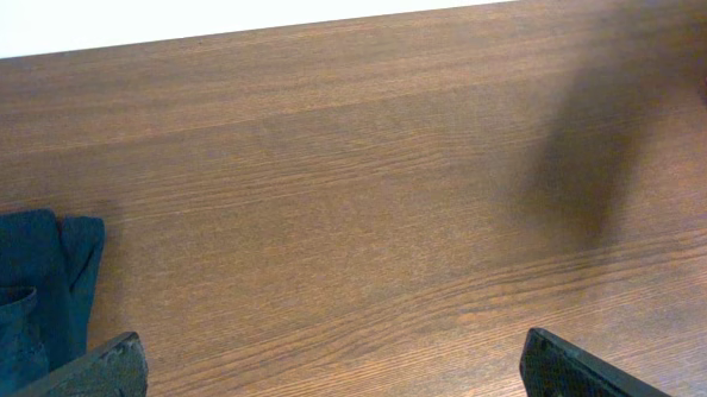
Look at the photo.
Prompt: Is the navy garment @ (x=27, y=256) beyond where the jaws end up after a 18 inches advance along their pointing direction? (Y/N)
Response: N

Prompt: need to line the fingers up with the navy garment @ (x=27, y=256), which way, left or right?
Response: left

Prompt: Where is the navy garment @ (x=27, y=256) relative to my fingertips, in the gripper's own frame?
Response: left 10.3 inches / down 4.0 inches / forward 8.1 inches

